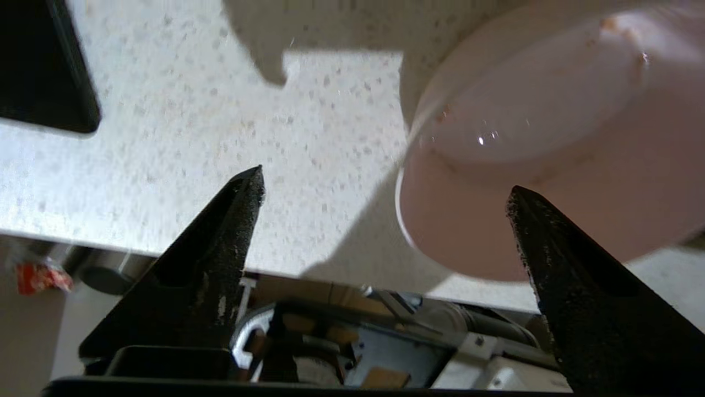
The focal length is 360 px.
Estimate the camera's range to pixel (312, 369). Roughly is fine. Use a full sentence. As far as I can tell, pixel (312, 369) is 34 cm from the camera.
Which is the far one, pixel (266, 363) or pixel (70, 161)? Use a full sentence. Of the pair pixel (266, 363) and pixel (70, 161), the one farther out is pixel (266, 363).
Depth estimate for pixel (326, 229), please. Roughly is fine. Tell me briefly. The distance from the camera to pixel (326, 229) is 22 cm.
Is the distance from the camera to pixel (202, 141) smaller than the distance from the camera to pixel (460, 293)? Yes
